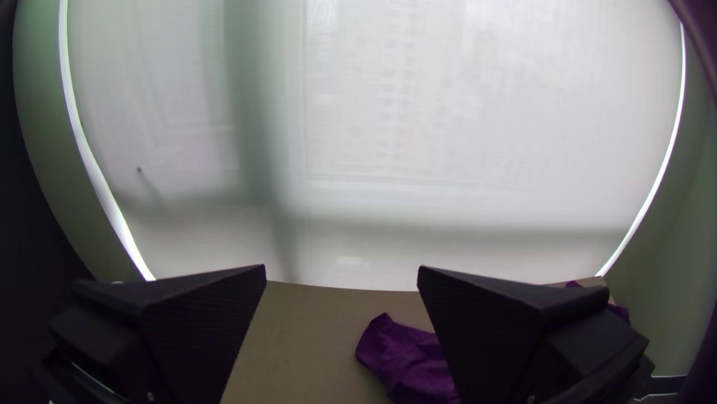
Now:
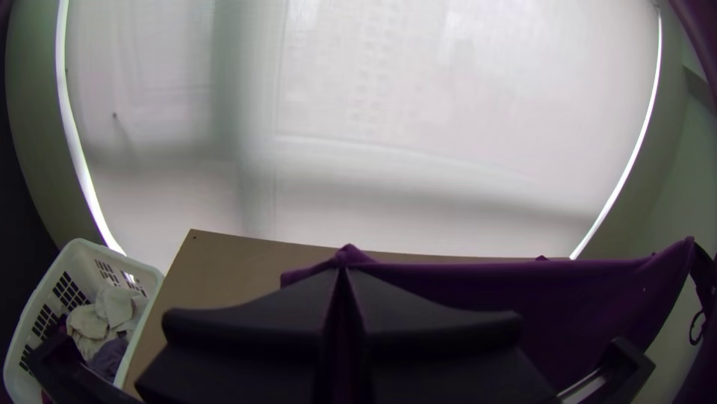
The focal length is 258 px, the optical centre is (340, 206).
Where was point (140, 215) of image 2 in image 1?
[177, 257]
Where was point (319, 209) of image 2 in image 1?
[355, 252]
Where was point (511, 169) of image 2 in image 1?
[545, 200]
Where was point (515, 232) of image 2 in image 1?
[549, 256]
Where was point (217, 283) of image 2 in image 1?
[260, 331]
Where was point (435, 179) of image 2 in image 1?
[469, 218]
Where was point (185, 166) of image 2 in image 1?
[219, 216]
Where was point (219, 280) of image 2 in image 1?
[262, 327]
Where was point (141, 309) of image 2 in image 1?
hidden
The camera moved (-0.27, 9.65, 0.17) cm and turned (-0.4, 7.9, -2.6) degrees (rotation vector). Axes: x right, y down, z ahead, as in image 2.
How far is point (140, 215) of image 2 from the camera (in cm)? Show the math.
Match in image 1: (177, 257)
Lens distortion: too large to triangulate
Depth by eye ≈ 57.7 cm
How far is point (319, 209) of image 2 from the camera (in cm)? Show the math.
Match in image 1: (355, 252)
Lens distortion: small
Without the rotation = (355, 252) rotated by (0.4, -7.9, 2.6) degrees = (317, 250)
Parallax in y = 250 - 209 = 41 px
Pixels from centre = 250 - 206 = 44 px
Depth = (focal length × move down - pixels from centre × move ahead) / parallax = (258 × 9.65 - 44 × 0.17) / 41 = (2489.7 - 7.48) / 41 = 2482.22 / 41 = 60.5 cm
